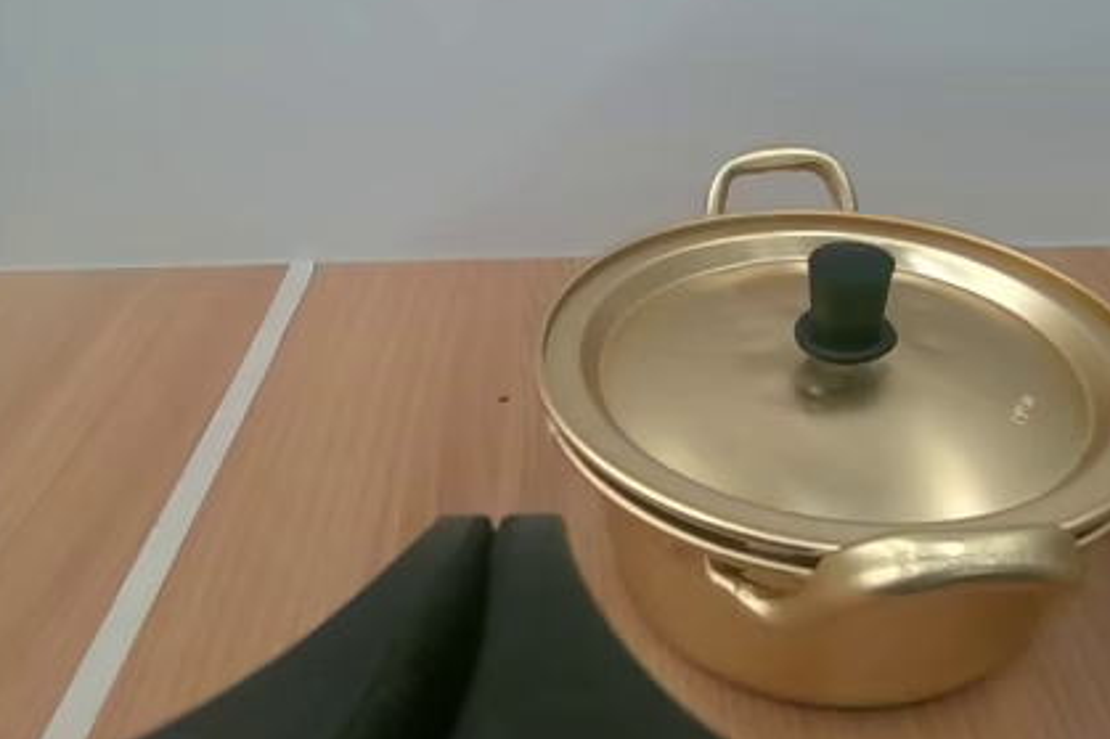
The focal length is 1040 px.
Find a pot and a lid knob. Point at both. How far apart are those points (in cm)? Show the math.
Pot: pixel (859, 433), depth ≈ 25.8 cm
Lid knob: pixel (843, 329), depth ≈ 27.9 cm
Difference in the image plane ≈ 2.6 cm
Depth difference = 27.9 − 25.8 = 2.1 cm
Total distance = √(difference in the image plane² + depth difference²) = √(2.6² + 2.1²) = 3.3 cm
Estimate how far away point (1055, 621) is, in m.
0.297
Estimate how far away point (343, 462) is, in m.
0.365
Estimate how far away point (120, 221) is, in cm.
48.4
